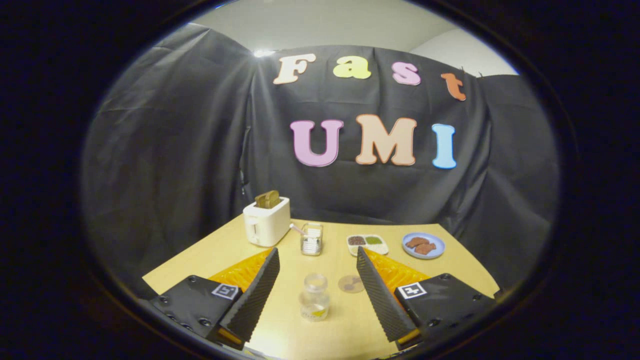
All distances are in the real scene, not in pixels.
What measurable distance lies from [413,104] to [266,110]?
2.899 ft

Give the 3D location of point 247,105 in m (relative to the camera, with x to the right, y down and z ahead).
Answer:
(-0.502, -0.618, 0.879)

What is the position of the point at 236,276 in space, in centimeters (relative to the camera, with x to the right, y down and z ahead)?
(-5.9, 7.0, 8.3)

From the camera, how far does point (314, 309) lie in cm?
20.4

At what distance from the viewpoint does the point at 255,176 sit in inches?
37.09

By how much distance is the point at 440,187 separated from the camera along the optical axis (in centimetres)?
80.4

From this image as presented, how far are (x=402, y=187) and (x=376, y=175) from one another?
171 mm

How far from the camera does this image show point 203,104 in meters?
0.608

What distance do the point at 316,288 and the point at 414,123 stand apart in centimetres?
96.6

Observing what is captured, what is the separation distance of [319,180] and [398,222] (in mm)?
552

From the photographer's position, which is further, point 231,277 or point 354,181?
point 354,181

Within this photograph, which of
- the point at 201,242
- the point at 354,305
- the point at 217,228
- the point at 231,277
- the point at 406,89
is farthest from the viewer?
the point at 217,228

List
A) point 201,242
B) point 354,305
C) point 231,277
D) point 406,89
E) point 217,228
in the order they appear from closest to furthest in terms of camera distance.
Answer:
point 231,277 → point 354,305 → point 201,242 → point 406,89 → point 217,228

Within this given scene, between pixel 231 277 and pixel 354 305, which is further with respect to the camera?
pixel 354 305

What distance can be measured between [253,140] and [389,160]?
2.661 ft

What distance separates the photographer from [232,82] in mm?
719

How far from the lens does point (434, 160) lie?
2.587 ft

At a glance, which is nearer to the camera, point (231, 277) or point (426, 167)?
point (231, 277)

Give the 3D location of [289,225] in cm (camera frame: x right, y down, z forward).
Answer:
(-14.6, 19.3, 68.5)

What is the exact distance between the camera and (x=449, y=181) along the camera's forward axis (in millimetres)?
785

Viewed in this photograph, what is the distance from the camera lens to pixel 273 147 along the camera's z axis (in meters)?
0.900

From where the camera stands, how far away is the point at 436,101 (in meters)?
0.693

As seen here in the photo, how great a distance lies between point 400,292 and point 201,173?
96.8 centimetres
